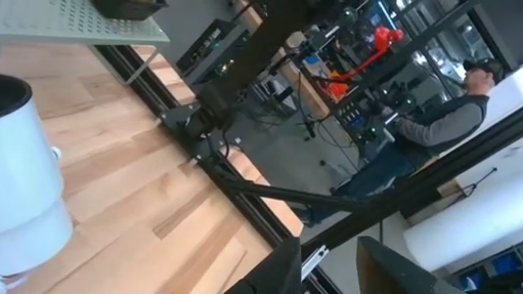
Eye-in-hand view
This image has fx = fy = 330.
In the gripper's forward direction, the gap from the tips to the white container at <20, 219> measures 0.148 m.
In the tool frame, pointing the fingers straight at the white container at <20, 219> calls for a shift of 0.243 m to the left and 0.062 m down.
